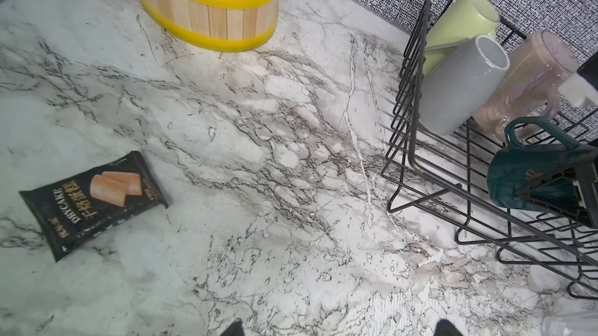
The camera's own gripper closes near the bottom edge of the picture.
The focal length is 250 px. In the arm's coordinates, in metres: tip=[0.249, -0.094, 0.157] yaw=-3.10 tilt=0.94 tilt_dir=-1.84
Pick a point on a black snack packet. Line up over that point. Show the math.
Black snack packet: pixel (93, 197)
Going straight down, the gripper lands at: (271, 318)
Gap right in the picture ~ -0.143 m
Gap up in the picture ~ 0.080 m
Picture right, in the arm's axes = (cos(yaw), sin(yaw)) = (cos(-3.10), sin(-3.10)) = (-0.999, -0.042)
Picture up, in the arm's axes = (-sin(yaw), cos(yaw)) = (0.042, -0.999)
Move = gap right * picture right + gap up * picture up = -0.143 * (-0.999, -0.042) + 0.080 * (0.042, -0.999) = (0.146, -0.074) m
Target = tip + move = (0.249, -0.094) + (0.146, -0.074) = (0.395, -0.168) m
Length of the move = sqrt(0.146**2 + (-0.074)**2) = 0.164 m
Lined up before the move (within 0.02 m)? 0.164 >= 0.02, so no
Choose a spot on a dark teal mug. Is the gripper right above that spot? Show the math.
Dark teal mug: pixel (528, 170)
Going straight down, the gripper lands at: (271, 318)
Gap right in the picture ~ 0.249 m
Gap up in the picture ~ 0.138 m
Picture right, in the arm's axes = (cos(yaw), sin(yaw)) = (cos(-3.10), sin(-3.10)) = (-0.999, -0.042)
Picture up, in the arm's axes = (-sin(yaw), cos(yaw)) = (0.042, -0.999)
Move = gap right * picture right + gap up * picture up = 0.249 * (-0.999, -0.042) + 0.138 * (0.042, -0.999) = (-0.243, -0.148) m
Target = tip + move = (0.249, -0.094) + (-0.243, -0.148) = (0.006, -0.242) m
Length of the move = sqrt((-0.243)**2 + (-0.148)**2) = 0.285 m
Lined up (within 0.02 m)? 0.285 >= 0.02, so no
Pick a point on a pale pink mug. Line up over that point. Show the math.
Pale pink mug: pixel (528, 80)
Going straight down, the gripper lands at: (271, 318)
Gap right in the picture ~ 0.293 m
Gap up in the picture ~ 0.270 m
Picture right, in the arm's axes = (cos(yaw), sin(yaw)) = (cos(-3.10), sin(-3.10)) = (-0.999, -0.042)
Picture up, in the arm's axes = (-sin(yaw), cos(yaw)) = (0.042, -0.999)
Move = gap right * picture right + gap up * picture up = 0.293 * (-0.999, -0.042) + 0.270 * (0.042, -0.999) = (-0.281, -0.282) m
Target = tip + move = (0.249, -0.094) + (-0.281, -0.282) = (-0.032, -0.376) m
Length of the move = sqrt((-0.281)**2 + (-0.282)**2) = 0.398 m
Lined up before the move (within 0.02 m)? 0.398 >= 0.02, so no
